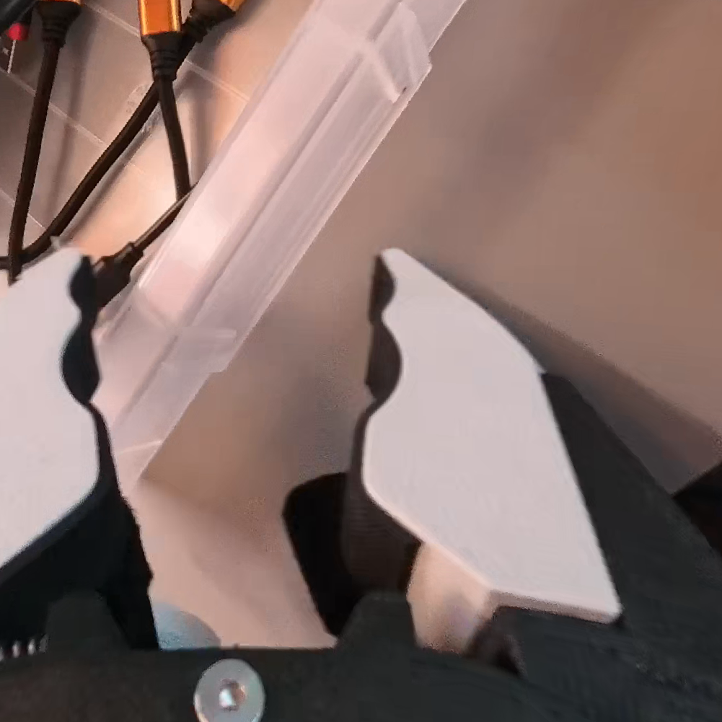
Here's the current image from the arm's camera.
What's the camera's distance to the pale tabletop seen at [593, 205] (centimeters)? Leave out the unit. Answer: 13.8
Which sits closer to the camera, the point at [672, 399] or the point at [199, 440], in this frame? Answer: point at [672, 399]
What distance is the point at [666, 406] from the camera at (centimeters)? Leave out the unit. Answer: 13.8
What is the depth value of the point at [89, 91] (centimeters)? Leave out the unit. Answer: 16.4
